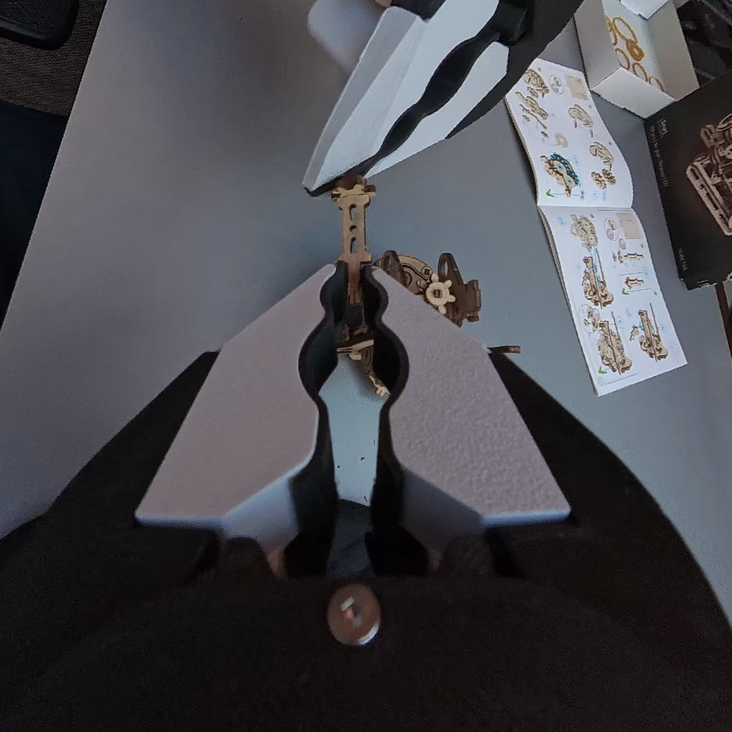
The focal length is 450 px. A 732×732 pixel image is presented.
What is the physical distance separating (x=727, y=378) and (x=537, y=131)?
30.6 centimetres

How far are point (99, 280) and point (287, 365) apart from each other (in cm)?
13.9

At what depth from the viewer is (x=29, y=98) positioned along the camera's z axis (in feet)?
2.63

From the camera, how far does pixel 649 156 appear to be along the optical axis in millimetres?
457

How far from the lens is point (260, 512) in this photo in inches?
2.74

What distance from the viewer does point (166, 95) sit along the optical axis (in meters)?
0.21

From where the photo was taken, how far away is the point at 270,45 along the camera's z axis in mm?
242

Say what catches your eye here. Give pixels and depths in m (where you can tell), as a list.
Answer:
- white box [629,49]
- open instruction booklet [588,222]: 0.368 m
- holed strip [354,227]: 0.153 m

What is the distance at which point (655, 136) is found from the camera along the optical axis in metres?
0.45

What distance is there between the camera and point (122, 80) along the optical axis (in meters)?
0.20

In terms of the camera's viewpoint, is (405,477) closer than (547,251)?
Yes

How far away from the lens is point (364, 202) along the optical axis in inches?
5.92

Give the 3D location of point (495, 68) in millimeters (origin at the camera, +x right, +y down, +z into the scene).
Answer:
(54, -123, 169)

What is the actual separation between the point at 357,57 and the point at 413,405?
5.22 inches

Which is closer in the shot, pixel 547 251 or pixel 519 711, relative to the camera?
pixel 519 711

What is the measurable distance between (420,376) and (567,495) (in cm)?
3.2

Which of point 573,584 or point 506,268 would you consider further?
point 506,268

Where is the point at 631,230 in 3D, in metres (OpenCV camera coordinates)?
(0.245, -0.127, 0.400)
